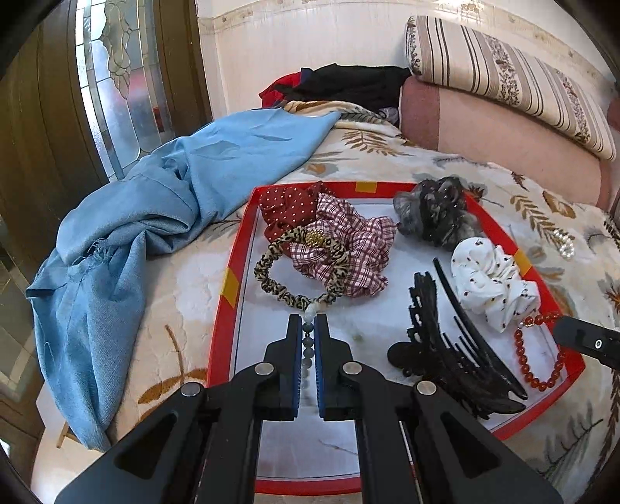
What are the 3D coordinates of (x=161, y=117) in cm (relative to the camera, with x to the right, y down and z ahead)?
(-60.7, -58.9, 71.5)

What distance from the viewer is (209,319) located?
0.548 ft

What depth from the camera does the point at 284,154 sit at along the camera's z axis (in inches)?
15.43

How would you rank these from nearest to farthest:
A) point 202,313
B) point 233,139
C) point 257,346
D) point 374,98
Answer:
point 257,346
point 202,313
point 233,139
point 374,98

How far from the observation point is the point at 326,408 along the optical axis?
0.065 m

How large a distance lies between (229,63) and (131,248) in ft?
3.681

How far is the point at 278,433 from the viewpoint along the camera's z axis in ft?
0.353

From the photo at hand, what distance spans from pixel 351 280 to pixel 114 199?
322 millimetres

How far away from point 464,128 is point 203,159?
0.606 meters

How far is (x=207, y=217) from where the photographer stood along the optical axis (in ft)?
0.808

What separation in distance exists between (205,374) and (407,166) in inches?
16.69

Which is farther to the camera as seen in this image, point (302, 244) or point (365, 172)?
point (365, 172)

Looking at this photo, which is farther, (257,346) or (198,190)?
(198,190)

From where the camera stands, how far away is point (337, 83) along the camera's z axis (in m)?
0.594

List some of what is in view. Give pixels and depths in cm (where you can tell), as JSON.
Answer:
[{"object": "blue cloth", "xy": [136, 233], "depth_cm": 19.0}, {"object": "pale green bead bracelet", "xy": [308, 341]}, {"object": "red-rimmed white tray", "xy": [233, 287], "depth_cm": 16.4}]

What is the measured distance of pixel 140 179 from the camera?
258 millimetres

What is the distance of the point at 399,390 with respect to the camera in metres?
0.070

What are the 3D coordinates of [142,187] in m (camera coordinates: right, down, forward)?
(-0.207, -0.090, 0.235)
